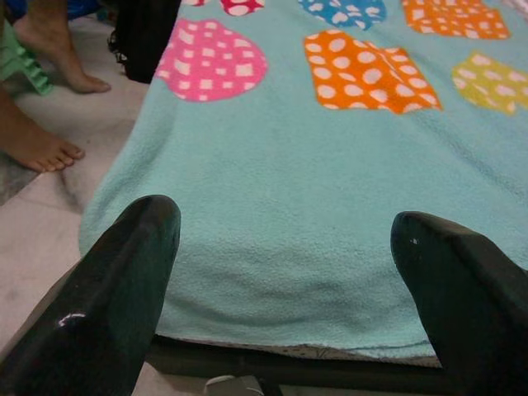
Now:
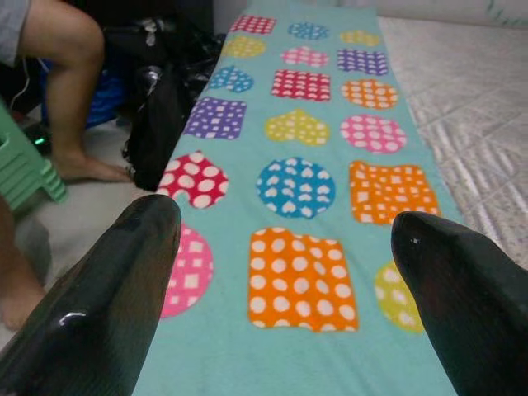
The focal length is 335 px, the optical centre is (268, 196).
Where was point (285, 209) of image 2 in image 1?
[335, 20]
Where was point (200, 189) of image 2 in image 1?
[233, 1]
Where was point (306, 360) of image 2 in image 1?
[394, 133]
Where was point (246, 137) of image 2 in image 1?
out of view
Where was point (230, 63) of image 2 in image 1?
out of view
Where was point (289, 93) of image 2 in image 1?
out of view
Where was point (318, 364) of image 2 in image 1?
[407, 136]
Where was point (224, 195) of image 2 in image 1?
[263, 7]
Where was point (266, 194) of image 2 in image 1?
[310, 8]
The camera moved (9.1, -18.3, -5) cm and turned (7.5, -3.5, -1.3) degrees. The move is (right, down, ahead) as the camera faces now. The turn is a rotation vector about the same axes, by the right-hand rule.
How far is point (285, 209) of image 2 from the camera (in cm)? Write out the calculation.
Same point in image 1: (335, 20)
Lens distortion: small
With the camera's turn undone = (335, 20) rotated by (-7.5, 3.5, 1.3) degrees = (355, 72)
Shift in y = 72 - 209 = -137 px
Pixels from centre = 72 - 196 = -124 px
Depth = (focal length · move down - pixels from centre · move ahead) / shift = (335 · (-18.3) - (-124) · (-5)) / (-137) = (-6130.5 - 620) / (-137) = -6750.5 / (-137) = 49.3 cm
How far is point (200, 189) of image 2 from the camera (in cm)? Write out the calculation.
Same point in image 1: (233, 1)
Lens distortion: small
With the camera's turn undone = (233, 1) rotated by (-7.5, 3.5, 1.3) degrees = (259, 56)
Shift in y = 56 - 189 = -133 px
Pixels from centre = 56 - 196 = -140 px
Depth = (focal length · move down - pixels from centre · move ahead) / shift = (335 · (-18.3) - (-140) · (-5)) / (-133) = (-6130.5 - 700) / (-133) = -6830.5 / (-133) = 51.4 cm
